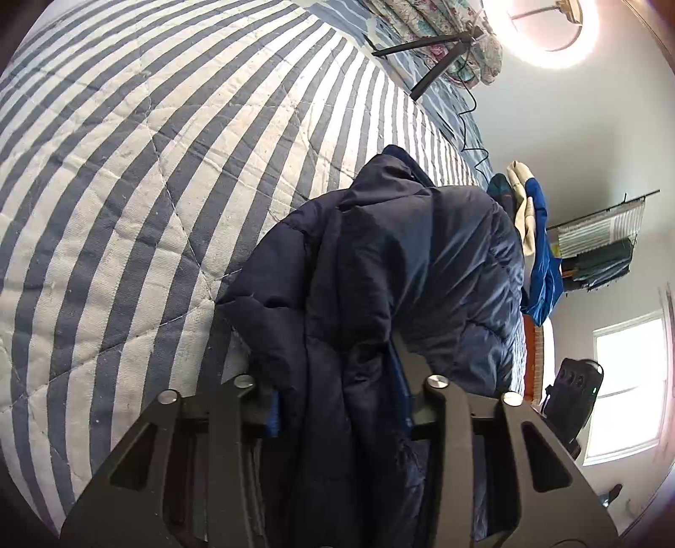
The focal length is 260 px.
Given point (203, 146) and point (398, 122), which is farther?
point (398, 122)

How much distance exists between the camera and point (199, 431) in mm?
61

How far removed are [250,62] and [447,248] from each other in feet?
0.70

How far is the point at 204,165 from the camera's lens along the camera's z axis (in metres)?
0.12

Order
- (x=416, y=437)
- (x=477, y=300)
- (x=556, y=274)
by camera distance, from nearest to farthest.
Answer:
(x=416, y=437)
(x=477, y=300)
(x=556, y=274)

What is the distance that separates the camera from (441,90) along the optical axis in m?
0.71

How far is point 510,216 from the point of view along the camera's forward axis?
0.43 m

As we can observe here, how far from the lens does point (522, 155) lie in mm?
1388

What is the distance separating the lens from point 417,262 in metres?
0.12

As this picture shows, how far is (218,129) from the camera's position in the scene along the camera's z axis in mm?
132

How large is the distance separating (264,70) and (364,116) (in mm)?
123

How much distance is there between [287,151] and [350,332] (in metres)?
0.13

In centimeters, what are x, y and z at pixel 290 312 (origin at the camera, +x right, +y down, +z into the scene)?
(-2.2, 2.0, 11.1)

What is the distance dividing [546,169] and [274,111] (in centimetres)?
214.2

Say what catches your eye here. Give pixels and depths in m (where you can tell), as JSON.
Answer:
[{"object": "navy quilted puffer jacket", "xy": [405, 269], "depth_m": 0.112}, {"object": "black tripod", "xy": [440, 69], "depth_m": 0.330}, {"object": "cable", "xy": [465, 130]}, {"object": "blue-and-white striped quilt", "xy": [127, 177], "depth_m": 0.090}]

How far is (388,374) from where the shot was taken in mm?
94

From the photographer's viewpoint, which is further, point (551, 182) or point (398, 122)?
point (551, 182)

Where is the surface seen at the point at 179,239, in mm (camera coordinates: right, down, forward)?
(-76, -13, 106)
